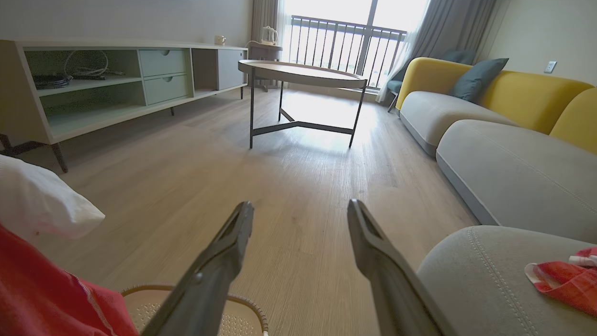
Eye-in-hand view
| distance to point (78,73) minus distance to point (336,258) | 30 cm |
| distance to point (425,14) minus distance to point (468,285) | 257 cm |
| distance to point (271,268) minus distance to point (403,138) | -127 cm |
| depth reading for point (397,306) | 6 cm |
